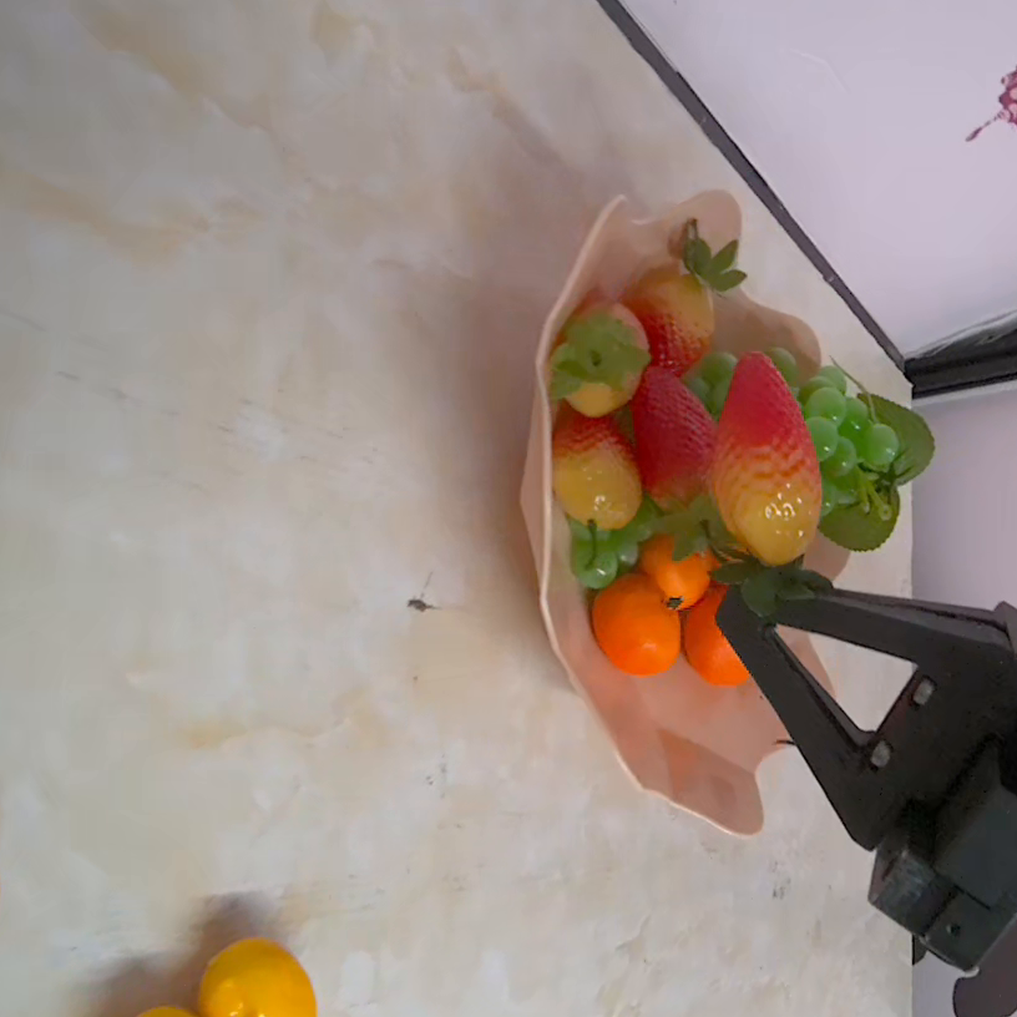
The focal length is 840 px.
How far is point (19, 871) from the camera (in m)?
0.196
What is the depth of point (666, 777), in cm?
34.0
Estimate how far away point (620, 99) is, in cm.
41.7
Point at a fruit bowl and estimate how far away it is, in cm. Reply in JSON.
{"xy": [691, 737], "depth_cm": 37.9}
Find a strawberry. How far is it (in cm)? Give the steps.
Pixel: (765, 466)
Opposite edges: (736, 370), (788, 560)
Size in the image = sqrt((788 - 736)^2 + (560 - 370)^2) = 197 px
Physical size ≈ 5.6 cm
Depth = focal length * physical size / size in the image = 840 * 5.6 / 197 = 23.9 cm
